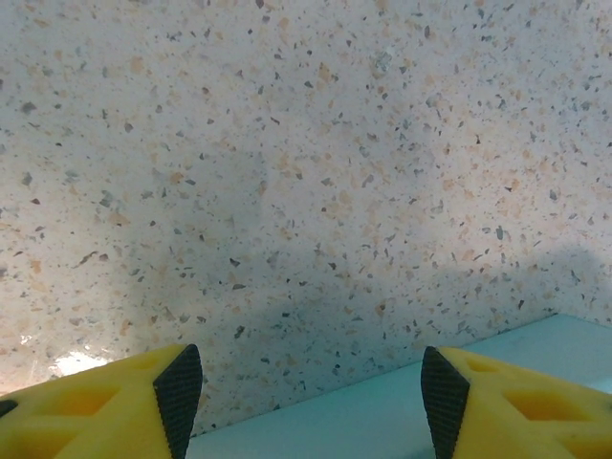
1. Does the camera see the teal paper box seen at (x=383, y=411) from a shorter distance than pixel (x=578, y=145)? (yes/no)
Yes.
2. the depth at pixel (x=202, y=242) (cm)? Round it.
11 cm.
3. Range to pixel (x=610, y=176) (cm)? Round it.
14 cm.
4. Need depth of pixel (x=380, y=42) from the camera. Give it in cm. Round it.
12 cm.
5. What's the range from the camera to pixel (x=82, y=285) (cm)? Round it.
10 cm.
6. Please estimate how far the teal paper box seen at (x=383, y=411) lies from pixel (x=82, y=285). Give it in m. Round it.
0.09 m.
